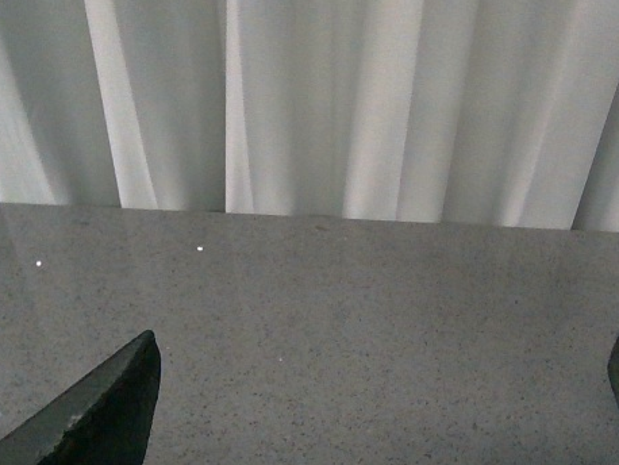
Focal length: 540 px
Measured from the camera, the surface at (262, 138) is 62cm away.
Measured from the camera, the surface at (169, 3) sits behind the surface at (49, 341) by 9cm.
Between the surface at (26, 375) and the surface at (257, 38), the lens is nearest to the surface at (26, 375).
